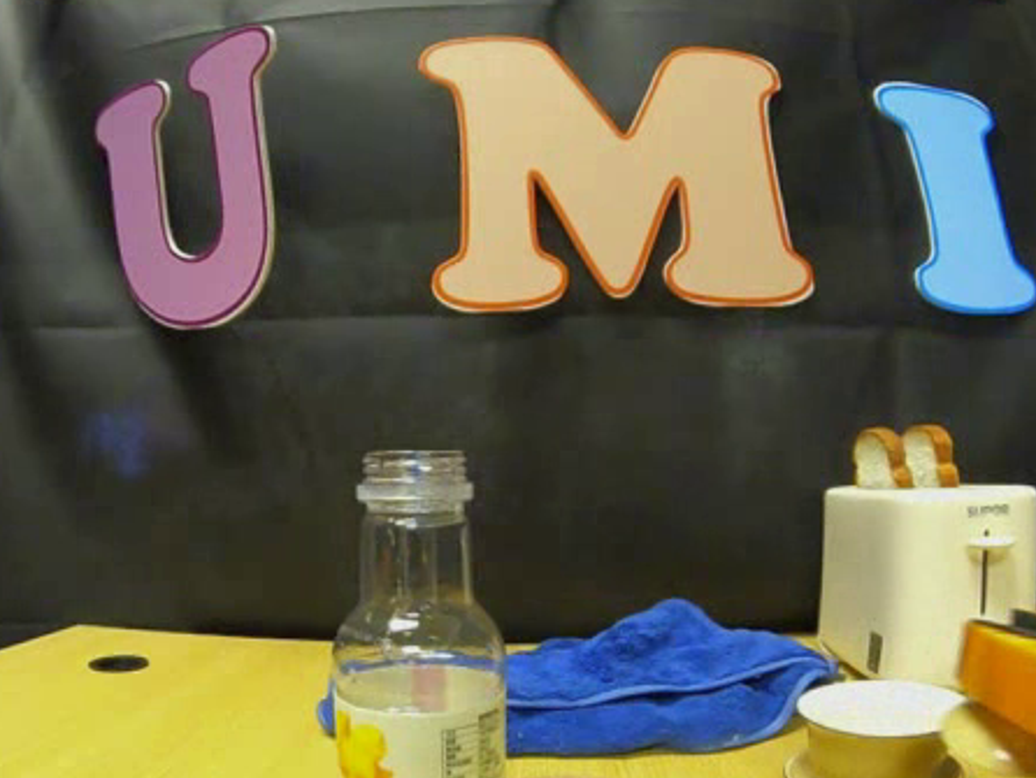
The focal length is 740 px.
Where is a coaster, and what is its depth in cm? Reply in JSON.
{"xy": [948, 774], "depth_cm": 27.8}
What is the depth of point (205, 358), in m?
0.646
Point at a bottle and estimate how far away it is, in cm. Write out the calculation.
Position in the image: (421, 663)
Opposite edges: (331, 689), (505, 689)
Size in the image = 505 − 331 = 174 px
Physical size ≈ 5.7 cm
Depth = focal length × physical size ÷ size in the image = 740 × 5.7 ÷ 174 = 24.2 cm
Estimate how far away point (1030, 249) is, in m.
0.535
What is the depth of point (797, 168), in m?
0.584
